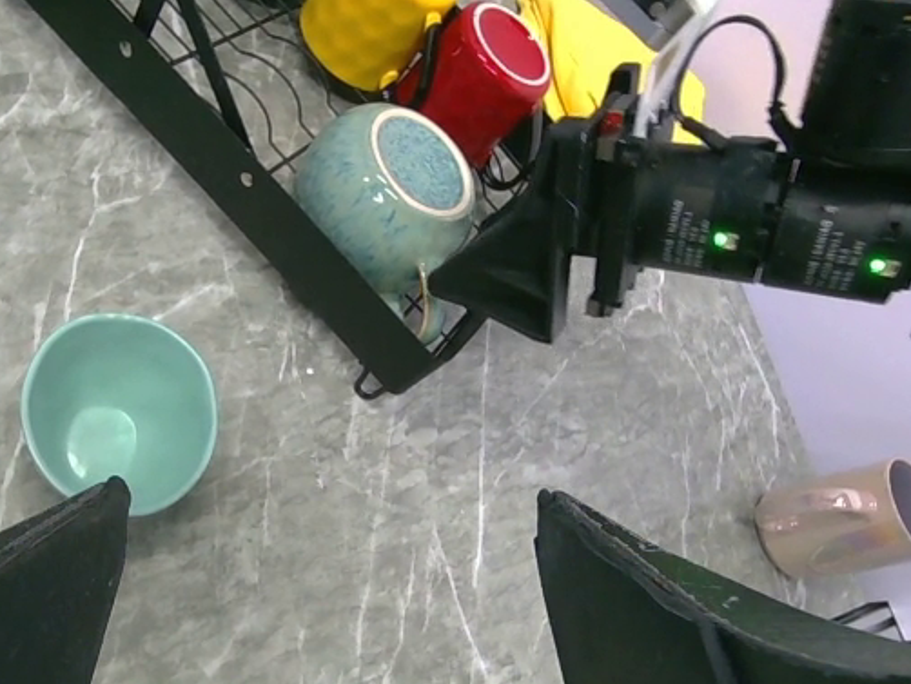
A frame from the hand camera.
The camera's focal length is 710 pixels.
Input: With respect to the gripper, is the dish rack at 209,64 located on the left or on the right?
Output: From what I can see, left.
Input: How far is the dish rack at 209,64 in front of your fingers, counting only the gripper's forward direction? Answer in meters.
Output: Around 0.30 m to go.
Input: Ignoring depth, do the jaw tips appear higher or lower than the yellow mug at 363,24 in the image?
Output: In the image, the jaw tips appear lower than the yellow mug at 363,24.
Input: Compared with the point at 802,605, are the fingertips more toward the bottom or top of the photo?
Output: The fingertips are nearer the top of the photo than the point at 802,605.
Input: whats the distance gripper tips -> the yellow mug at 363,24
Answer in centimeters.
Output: My estimate: 44 cm.
